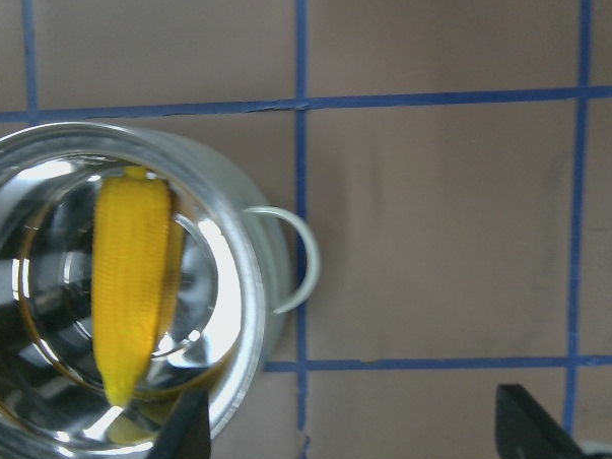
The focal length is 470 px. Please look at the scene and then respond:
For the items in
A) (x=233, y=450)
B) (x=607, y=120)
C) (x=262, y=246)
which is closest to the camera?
(x=262, y=246)

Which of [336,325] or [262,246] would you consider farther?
[336,325]

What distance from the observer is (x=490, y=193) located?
41.1cm

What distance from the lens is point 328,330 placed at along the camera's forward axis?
43.1 centimetres

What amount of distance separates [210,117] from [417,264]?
22.7cm

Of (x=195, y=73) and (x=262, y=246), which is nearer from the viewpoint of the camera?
(x=262, y=246)

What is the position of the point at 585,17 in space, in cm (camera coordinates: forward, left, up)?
(39.3, -23.7, 18.0)

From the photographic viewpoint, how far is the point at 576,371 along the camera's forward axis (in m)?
0.42

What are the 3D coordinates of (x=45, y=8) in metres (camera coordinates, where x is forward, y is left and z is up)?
(0.420, 0.232, 0.196)

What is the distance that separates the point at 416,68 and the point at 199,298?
0.27 metres

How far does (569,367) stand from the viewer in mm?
421

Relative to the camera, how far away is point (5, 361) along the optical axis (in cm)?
35.4

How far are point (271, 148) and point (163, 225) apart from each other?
0.396ft

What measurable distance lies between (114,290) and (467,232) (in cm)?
29.4

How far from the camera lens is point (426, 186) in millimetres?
414

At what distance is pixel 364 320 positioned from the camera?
429 millimetres

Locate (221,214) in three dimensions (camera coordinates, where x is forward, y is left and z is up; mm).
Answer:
(293, 52, 9)

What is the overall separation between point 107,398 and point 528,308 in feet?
1.20

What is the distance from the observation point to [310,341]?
0.43 m

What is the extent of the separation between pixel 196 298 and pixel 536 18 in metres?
0.37

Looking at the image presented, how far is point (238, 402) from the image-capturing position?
0.987ft

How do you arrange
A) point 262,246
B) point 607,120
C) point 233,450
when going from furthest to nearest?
point 233,450
point 607,120
point 262,246

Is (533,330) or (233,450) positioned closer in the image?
(533,330)
